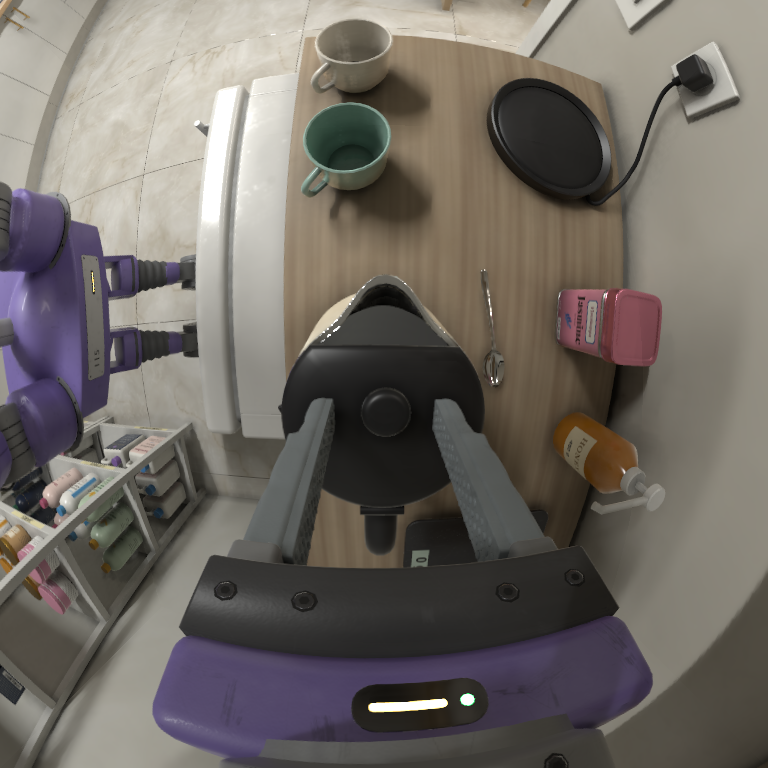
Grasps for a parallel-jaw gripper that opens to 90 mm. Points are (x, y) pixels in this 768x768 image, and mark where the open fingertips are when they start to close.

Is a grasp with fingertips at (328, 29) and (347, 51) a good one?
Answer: Yes

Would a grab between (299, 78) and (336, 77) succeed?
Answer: No

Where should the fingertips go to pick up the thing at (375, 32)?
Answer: [[308, 83], [389, 76]]

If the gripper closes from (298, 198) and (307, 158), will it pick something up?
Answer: No

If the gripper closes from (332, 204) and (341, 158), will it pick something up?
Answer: Yes

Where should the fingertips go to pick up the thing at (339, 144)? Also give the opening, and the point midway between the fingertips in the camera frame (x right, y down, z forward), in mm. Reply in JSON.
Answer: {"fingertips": [[304, 163], [392, 162]], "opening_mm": 90, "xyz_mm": [-36, -225, 280]}

